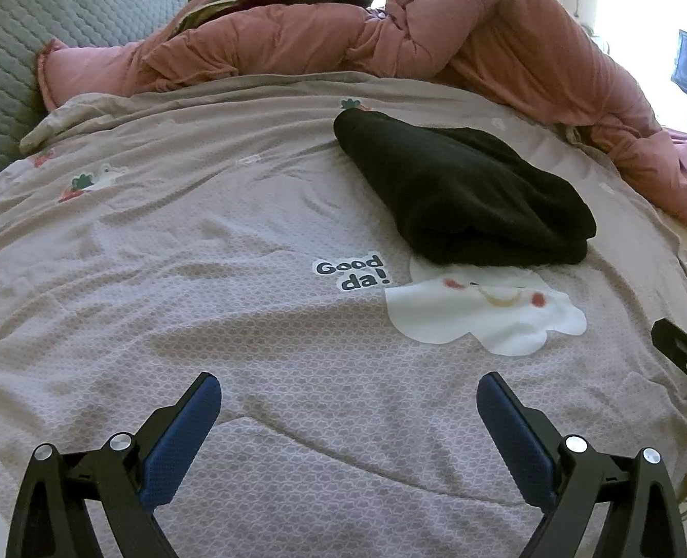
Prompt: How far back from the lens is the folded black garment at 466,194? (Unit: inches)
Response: Its depth is about 7.6 in.

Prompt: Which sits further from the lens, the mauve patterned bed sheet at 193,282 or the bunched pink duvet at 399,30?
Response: The more distant is the bunched pink duvet.

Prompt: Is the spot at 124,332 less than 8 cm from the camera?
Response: nope

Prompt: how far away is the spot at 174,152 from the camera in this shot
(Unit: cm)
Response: 33.8 cm, roughly.

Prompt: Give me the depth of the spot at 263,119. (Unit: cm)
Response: It's 39.9 cm away.

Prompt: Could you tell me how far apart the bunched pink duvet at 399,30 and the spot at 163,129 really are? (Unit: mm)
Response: approx 482 mm

